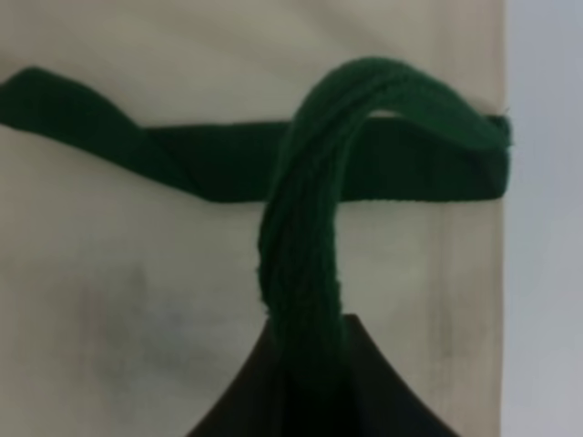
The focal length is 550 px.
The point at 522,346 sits 13.0 inches from the camera.
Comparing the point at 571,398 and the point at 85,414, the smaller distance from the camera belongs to the point at 85,414.
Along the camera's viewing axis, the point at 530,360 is 13.1 inches out.
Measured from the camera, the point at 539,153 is 13.6 inches away.
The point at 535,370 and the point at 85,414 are 9.9 inches apart.
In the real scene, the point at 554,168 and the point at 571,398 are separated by 5.5 inches, point to point.
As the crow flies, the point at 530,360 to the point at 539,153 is 4.9 inches.
